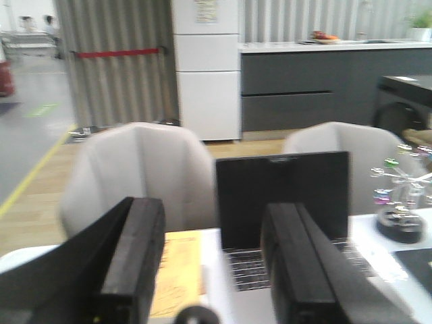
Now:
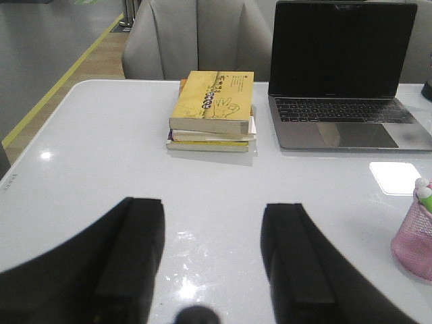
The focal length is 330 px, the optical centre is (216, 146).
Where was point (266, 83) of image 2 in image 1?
[219, 231]
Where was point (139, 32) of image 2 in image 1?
[78, 182]
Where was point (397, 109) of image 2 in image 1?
[353, 254]
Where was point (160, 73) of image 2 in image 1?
hidden
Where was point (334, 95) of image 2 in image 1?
hidden
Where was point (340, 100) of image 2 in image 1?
hidden
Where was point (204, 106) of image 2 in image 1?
hidden
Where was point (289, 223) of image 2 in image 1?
on the gripper
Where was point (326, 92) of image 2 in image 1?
hidden
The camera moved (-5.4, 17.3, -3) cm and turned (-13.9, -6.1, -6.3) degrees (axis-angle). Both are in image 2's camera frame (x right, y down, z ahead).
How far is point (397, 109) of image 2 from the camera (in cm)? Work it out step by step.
In image 1: (353, 254)
Lens distortion: small
With the camera's turn undone = (353, 254) rotated by (13.9, 6.1, 6.3) degrees = (379, 189)
Shift in y = 189 - 109 = 80 px
Pixels from centre = 189 - 146 = 43 px
Depth = (focal length * move down - pixels from centre * move ahead) / shift = (330 * 17.3 - 43 * (-3)) / 80 = (5709 - (-129)) / 80 = 5838 / 80 = 73.0 cm
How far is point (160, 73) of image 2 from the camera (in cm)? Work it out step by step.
In image 1: hidden, so can't triangulate
Depth ≈ 108.5 cm
